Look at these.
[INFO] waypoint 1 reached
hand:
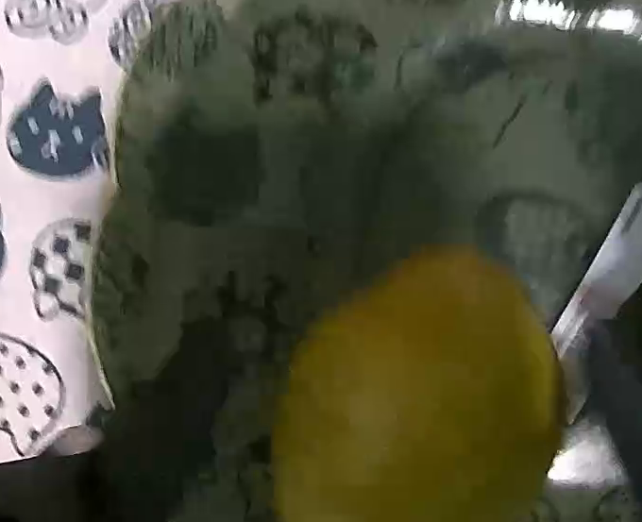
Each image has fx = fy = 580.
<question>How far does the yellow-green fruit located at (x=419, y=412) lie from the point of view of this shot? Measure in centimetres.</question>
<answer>The depth is 9.9 cm.</answer>
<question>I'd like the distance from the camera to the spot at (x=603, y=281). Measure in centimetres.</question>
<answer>Close to 15.6 cm.</answer>
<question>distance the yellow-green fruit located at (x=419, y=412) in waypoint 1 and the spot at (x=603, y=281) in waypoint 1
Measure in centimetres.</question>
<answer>Estimated: 8.8 cm.</answer>
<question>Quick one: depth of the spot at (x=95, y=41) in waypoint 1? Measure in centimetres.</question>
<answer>It's roughly 18.2 cm from the lens.</answer>
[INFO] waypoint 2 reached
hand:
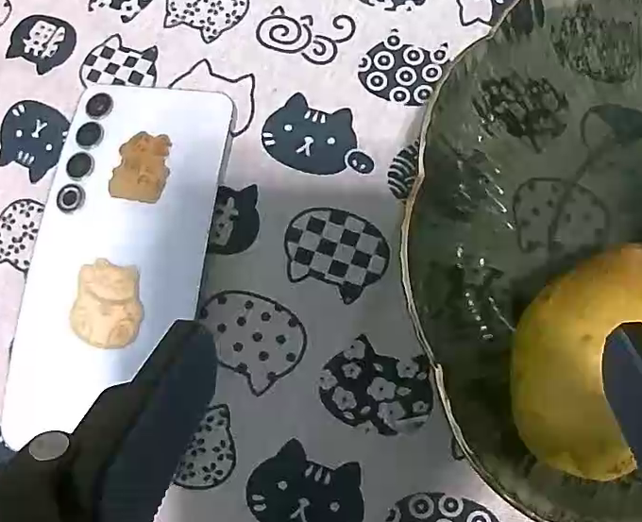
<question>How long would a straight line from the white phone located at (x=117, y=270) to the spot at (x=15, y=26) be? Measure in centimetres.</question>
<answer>approx 14.7 cm</answer>
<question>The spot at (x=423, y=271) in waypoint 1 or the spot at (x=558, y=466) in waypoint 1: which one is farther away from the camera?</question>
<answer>The spot at (x=558, y=466) in waypoint 1 is further away.</answer>
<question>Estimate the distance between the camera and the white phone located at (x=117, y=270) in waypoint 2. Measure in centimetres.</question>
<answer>Maybe 21.5 cm.</answer>
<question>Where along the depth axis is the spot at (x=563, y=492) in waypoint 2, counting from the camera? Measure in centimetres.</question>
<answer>That's 16.3 cm.</answer>
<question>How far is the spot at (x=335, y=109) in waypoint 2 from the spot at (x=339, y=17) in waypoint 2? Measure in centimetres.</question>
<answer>The distance is about 4.6 cm.</answer>
